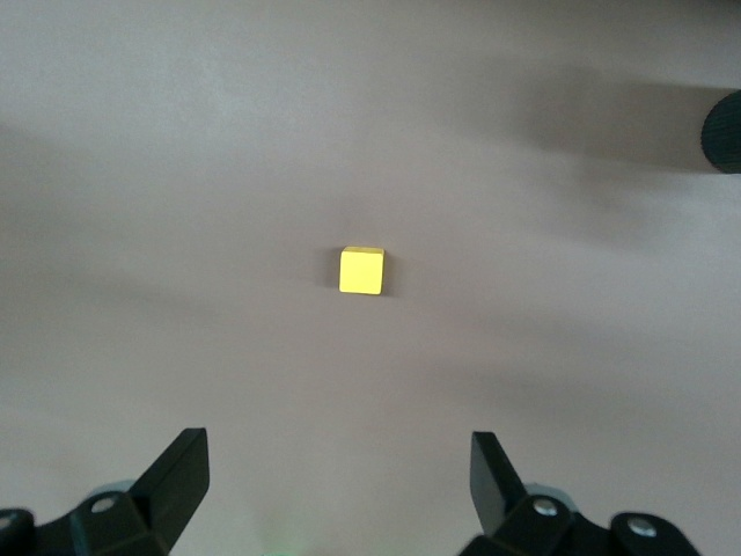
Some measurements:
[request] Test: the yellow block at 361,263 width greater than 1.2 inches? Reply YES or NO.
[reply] YES.
